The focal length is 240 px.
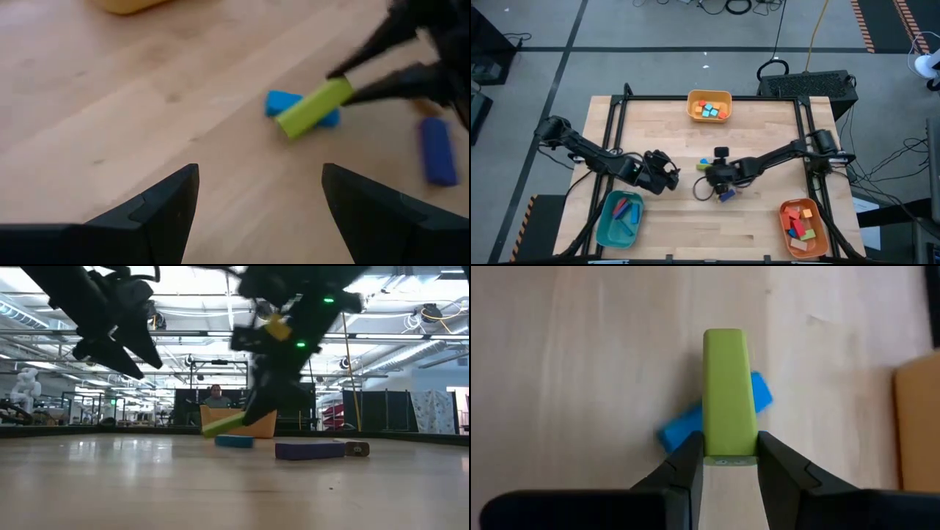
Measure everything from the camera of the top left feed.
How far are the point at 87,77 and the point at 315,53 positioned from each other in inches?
10.52

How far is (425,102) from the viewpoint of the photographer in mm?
298

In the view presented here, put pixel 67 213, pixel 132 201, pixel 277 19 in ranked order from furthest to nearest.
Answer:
pixel 277 19 → pixel 67 213 → pixel 132 201

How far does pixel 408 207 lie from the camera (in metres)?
0.07

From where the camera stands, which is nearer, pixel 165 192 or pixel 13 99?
pixel 165 192

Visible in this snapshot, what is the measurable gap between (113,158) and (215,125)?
0.10 meters

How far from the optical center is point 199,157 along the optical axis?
0.727 feet

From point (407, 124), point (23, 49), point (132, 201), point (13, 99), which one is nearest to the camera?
point (132, 201)

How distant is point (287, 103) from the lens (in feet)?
0.81

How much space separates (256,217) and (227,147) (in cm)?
6.9

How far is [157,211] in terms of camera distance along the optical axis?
0.211 ft

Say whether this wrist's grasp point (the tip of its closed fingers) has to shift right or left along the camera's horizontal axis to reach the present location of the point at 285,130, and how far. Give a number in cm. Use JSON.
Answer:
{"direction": "right", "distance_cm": 3.4}

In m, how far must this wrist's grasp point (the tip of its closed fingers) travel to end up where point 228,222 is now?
0.11

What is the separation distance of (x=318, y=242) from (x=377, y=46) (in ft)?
0.55

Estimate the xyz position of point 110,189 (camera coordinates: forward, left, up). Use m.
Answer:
(0.198, 0.105, -0.045)

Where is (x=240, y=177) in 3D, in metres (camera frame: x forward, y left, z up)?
(0.219, -0.003, -0.039)

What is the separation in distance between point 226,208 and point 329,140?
131mm

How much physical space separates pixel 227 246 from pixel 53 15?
31.4 cm

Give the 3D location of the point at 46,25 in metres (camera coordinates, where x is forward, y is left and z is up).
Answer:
(0.261, 0.211, 0.122)

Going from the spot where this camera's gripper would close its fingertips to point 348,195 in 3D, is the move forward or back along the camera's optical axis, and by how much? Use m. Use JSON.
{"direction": "back", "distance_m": 0.026}

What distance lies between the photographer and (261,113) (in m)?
0.25

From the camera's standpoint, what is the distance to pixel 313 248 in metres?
0.20

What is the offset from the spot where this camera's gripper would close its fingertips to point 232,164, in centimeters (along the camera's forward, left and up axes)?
(11.4, 1.4, -0.8)

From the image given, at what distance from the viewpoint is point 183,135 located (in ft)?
0.75

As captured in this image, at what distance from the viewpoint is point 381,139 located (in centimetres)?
26.3

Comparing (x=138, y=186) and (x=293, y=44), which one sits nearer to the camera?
(x=138, y=186)
